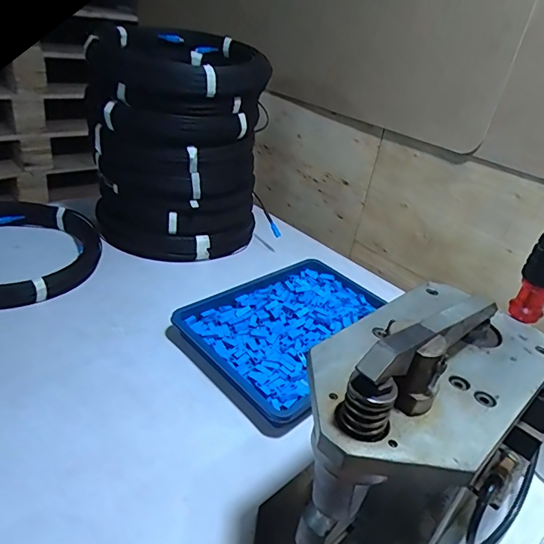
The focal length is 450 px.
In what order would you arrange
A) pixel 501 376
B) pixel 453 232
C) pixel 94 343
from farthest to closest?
pixel 453 232 > pixel 94 343 > pixel 501 376

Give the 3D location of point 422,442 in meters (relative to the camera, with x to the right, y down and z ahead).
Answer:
(0.094, 0.107, 0.283)

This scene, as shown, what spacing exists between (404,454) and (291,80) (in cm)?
89.6

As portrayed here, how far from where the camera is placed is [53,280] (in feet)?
2.199

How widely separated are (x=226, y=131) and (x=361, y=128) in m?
0.328

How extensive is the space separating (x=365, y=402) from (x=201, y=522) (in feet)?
0.872

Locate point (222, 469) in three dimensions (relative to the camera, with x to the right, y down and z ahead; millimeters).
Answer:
(-54, 216, 494)

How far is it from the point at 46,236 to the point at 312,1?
686mm

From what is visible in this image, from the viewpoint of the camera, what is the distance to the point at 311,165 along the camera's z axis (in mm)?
1066

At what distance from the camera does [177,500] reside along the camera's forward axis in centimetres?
45.5

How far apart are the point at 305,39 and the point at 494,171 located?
47.9 centimetres

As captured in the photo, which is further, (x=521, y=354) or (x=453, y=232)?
(x=453, y=232)

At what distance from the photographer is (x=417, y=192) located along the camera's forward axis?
909mm

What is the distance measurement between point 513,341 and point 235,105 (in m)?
0.534

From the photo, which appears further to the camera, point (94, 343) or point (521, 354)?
point (94, 343)

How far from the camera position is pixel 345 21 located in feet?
3.095

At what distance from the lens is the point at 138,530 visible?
1.403 ft

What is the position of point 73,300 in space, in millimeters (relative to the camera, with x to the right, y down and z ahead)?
(-302, 44, 687)

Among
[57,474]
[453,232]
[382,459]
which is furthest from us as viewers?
[453,232]

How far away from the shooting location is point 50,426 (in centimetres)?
50.1

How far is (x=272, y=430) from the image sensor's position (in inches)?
21.16

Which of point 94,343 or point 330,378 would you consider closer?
point 330,378

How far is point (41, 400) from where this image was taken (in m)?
0.522
